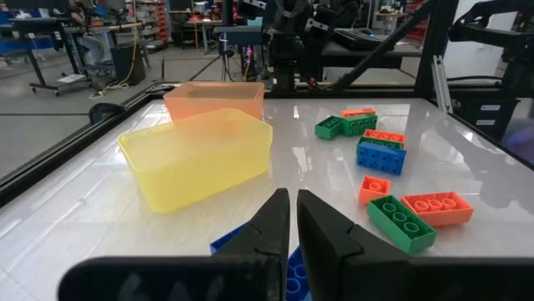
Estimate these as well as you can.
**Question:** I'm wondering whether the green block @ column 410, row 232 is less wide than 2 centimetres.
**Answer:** No

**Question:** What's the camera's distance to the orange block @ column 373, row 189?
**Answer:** 33.2 centimetres

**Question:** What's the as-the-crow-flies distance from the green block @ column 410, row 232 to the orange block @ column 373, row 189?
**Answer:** 8.1 centimetres

